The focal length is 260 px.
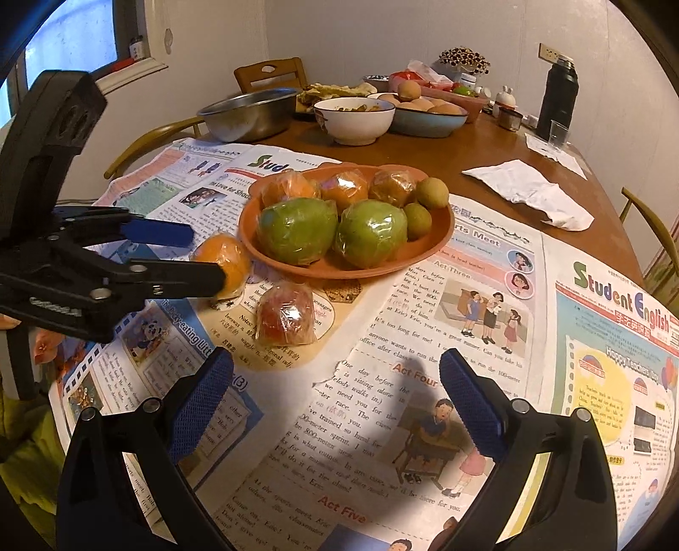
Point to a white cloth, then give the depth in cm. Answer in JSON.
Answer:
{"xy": [531, 195], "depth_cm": 24.4}

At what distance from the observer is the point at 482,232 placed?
0.20 metres

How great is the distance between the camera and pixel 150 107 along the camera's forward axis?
0.67 metres

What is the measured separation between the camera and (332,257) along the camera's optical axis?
18.1cm

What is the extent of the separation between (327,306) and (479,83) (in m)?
1.14

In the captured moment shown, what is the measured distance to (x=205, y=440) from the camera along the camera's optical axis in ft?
0.34

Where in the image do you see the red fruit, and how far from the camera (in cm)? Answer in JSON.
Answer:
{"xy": [285, 316], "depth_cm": 12.8}

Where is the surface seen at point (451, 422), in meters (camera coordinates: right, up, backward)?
(0.058, -0.073, -0.109)

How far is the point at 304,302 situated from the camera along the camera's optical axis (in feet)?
0.44

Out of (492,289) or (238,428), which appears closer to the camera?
(238,428)

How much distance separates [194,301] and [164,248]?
8.5 cm

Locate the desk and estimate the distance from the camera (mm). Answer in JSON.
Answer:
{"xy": [446, 153], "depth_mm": 323}

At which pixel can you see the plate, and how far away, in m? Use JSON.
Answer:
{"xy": [437, 237], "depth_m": 0.170}

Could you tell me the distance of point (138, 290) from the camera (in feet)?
0.28

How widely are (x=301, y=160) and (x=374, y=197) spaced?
14.2 cm

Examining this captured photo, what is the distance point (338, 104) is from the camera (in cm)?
34.6

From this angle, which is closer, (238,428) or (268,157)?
(238,428)

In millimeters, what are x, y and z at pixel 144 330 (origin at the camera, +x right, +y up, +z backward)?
(-138, -36, -147)

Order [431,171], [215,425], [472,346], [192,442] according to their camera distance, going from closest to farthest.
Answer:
[192,442], [215,425], [472,346], [431,171]

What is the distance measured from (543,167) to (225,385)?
0.55m

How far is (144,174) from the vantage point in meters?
0.35
